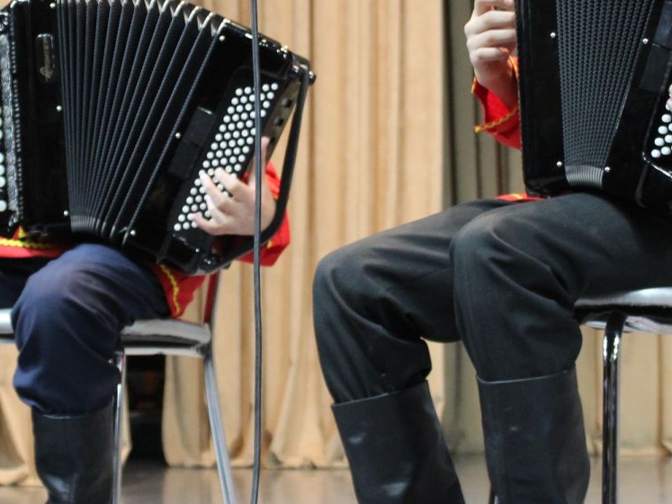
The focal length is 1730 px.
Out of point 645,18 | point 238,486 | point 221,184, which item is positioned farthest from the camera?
point 238,486

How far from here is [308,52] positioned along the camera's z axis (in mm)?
5703

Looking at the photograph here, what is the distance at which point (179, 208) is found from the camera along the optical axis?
2283 mm

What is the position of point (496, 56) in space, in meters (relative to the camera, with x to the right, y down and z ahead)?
(0.19, -0.23, 2.03)

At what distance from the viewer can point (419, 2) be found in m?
5.66

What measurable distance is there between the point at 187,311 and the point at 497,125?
9.73 feet

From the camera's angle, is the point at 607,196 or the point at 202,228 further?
the point at 202,228

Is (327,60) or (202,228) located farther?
(327,60)

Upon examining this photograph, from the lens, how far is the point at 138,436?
20.8 feet

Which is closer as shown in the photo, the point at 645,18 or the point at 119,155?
the point at 645,18

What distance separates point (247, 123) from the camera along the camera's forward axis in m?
2.28

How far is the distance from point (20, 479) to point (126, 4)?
270cm

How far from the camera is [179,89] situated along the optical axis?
2250 millimetres

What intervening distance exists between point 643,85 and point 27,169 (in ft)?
2.82

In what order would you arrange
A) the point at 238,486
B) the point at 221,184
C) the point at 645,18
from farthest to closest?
the point at 238,486 > the point at 221,184 > the point at 645,18

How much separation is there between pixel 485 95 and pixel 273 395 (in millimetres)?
3664

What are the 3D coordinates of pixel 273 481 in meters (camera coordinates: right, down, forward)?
(-0.18, 0.66, 5.09)

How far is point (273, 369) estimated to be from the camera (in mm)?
5775

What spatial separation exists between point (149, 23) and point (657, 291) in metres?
0.78

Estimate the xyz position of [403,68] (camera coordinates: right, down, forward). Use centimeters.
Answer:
(22, -60, 569)

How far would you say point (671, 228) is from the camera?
6.38ft

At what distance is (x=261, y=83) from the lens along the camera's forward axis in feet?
7.34

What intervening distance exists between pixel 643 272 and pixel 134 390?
4574mm
